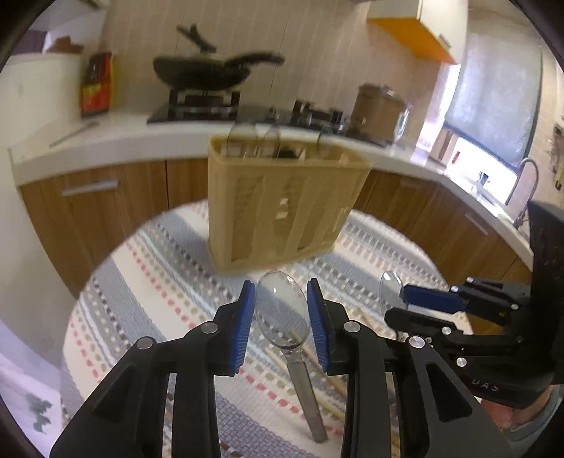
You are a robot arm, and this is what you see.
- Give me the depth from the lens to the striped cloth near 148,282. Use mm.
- I'd say 214 mm.
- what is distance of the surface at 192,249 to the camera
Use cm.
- I'd say 26.9 cm.
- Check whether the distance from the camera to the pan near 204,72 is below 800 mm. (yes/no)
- yes
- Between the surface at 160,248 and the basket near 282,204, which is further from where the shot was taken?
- The surface at 160,248 is deeper.
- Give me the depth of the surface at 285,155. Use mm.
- The surface at 285,155 sits about 252 mm away.
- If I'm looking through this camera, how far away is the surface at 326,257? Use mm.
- Roughly 310 mm from the viewpoint.
